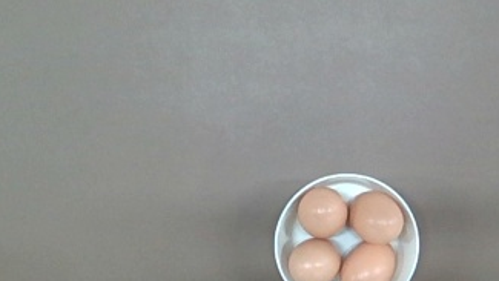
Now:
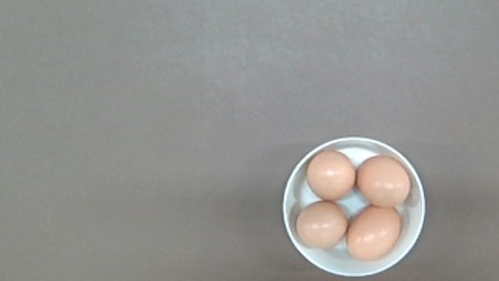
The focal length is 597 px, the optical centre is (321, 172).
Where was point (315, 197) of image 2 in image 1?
[307, 235]
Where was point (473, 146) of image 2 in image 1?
[467, 178]
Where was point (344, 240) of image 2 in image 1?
[338, 278]
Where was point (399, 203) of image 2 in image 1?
[394, 239]
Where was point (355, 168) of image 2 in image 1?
[347, 204]
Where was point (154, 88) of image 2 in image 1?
[142, 127]
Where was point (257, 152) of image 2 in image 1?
[247, 190]
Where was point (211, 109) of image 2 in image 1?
[200, 147]
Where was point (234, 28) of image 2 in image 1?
[221, 65]
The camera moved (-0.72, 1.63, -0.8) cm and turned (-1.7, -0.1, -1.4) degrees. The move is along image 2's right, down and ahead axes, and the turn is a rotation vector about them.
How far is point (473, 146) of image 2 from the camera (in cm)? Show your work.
In image 1: (467, 178)
Lens distortion: small
Without the rotation = (467, 178) rotated by (1.7, 0.1, 1.4) degrees = (468, 164)
Parallax in y = 164 - 146 = 18 px
Pixels from centre = 164 - 172 = -8 px
Depth = (focal length * move down - pixels from centre * move ahead) / parallax = (597 * 1.63 - (-8) * (-0.8)) / 18 = (973.11 - 6.4) / 18 = 966.71 / 18 = 53.7 cm
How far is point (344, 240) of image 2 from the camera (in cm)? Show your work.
In image 1: (338, 278)
Lens distortion: small
Without the rotation = (338, 278) rotated by (1.7, 0.1, 1.4) degrees = (337, 260)
Parallax in y = 260 - 240 = 20 px
Pixels from centre = 260 - 172 = 88 px
Depth = (focal length * move down - pixels from centre * move ahead) / parallax = (597 * 1.63 - 88 * (-0.8)) / 20 = (973.11 - (-70.4)) / 20 = 1043.51 / 20 = 52.2 cm
